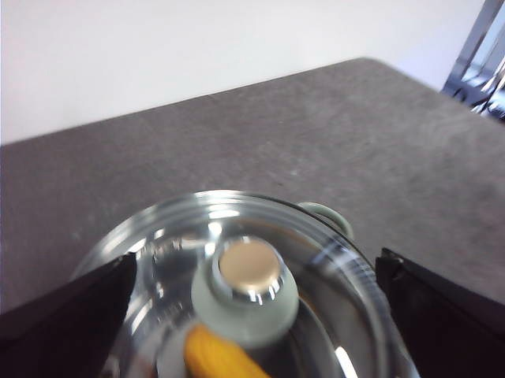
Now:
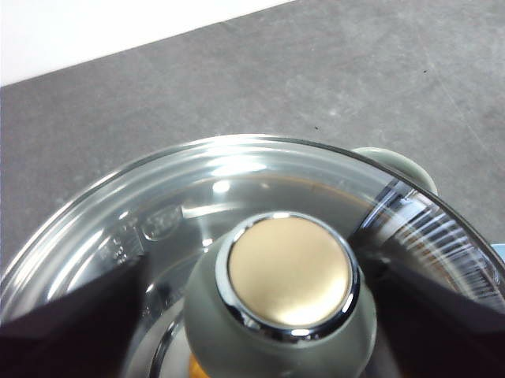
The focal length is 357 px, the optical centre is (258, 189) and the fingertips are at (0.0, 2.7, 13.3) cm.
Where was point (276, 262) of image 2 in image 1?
[244, 263]
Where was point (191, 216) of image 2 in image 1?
[188, 244]
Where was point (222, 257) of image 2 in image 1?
[216, 260]
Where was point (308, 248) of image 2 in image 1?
[260, 256]
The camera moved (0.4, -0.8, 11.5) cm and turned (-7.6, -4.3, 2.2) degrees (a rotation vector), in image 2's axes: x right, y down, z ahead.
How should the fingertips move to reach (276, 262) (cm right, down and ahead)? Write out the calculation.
In image 1: (244, 263)
Lens distortion: small
Without the rotation = (244, 263) rotated by (7.6, 4.3, -2.2) degrees = (273, 215)
Shift in y = 215 - 262 = -47 px
Pixels from centre = 215 - 189 = 26 px
Depth = (focal length * move down - pixels from centre * move ahead) / shift = (357 * (-0.8) - 26 * 11.5) / (-47) = (-285.6 - 299) / (-47) = -584.6 / (-47) = 12.4 cm
Right of the camera = (x - centre x) * depth / focal length = (276 - 258) * 12.4 / 357 = 0.6 cm
Down from the camera = (y - centre y) * depth / focal length = (262 - 189) * 12.4 / 357 = 2.5 cm
Offset = (right, down, depth) - fingertips = (0.6, 2.5, 12.4) - (0.0, 2.7, 13.3) = (0.6, -0.2, -0.9) cm
Between the fingers? yes
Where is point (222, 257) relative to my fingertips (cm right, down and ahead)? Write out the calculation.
In image 1: (216, 260)
Lens distortion: small
Without the rotation = (216, 260) rotated by (7.6, 4.3, -2.2) degrees = (245, 212)
Shift in y = 212 - 257 = -45 px
Pixels from centre = 212 - 189 = 23 px
Depth = (focal length * move down - pixels from centre * move ahead) / shift = (357 * (-0.8) - 23 * 11.5) / (-45) = (-285.6 - 264.5) / (-45) = -550.1 / (-45) = 12.2 cm
Right of the camera = (x - centre x) * depth / focal length = (222 - 258) * 12.2 / 357 = -1.2 cm
Down from the camera = (y - centre y) * depth / focal length = (257 - 189) * 12.2 / 357 = 2.3 cm
Offset = (right, down, depth) - fingertips = (-1.2, 2.3, 12.2) - (0.0, 2.7, 13.3) = (-1.2, -0.4, -1.1) cm
Between the fingers? yes
